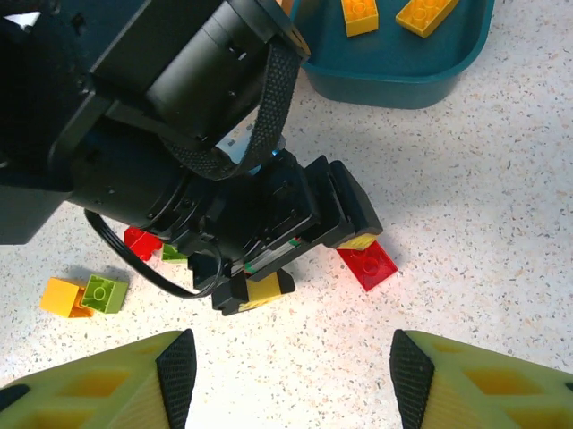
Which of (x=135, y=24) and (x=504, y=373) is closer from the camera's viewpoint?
(x=504, y=373)

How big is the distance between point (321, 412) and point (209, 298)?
0.142m

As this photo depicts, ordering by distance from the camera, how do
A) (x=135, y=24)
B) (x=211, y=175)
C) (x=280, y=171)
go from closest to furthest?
(x=135, y=24)
(x=211, y=175)
(x=280, y=171)

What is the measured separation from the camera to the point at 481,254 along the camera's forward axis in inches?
11.39

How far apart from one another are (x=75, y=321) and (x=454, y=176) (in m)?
0.403

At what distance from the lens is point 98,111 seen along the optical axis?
0.109 metres

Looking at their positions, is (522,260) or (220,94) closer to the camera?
(220,94)

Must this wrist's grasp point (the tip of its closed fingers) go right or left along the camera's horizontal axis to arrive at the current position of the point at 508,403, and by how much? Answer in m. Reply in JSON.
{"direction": "right", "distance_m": 0.035}

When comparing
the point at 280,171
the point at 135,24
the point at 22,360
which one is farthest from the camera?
the point at 22,360

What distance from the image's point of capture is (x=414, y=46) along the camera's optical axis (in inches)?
13.55

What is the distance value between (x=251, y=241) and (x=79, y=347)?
10.97 inches

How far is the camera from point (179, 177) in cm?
16.2

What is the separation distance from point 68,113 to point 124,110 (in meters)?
0.017

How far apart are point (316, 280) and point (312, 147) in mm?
131

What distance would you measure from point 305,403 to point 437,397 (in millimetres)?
259

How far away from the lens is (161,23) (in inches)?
4.03

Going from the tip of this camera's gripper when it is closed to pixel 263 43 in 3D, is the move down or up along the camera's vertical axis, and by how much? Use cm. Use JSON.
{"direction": "up", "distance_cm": 9.2}

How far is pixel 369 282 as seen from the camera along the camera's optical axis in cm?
28.6

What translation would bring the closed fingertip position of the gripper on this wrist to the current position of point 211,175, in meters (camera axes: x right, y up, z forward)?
(-0.035, 0.054, 0.063)

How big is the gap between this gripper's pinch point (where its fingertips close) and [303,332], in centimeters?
22.6

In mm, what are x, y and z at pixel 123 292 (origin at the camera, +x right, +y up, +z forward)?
(-166, -75, 351)

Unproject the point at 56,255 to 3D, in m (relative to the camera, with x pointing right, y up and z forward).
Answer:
(-0.261, -0.042, 0.392)

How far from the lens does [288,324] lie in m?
0.313

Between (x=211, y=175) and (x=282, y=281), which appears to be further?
(x=282, y=281)

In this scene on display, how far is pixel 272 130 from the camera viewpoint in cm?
13.8

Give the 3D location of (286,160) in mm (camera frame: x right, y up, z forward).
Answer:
(-1, 35, 210)

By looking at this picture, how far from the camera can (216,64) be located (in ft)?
0.382
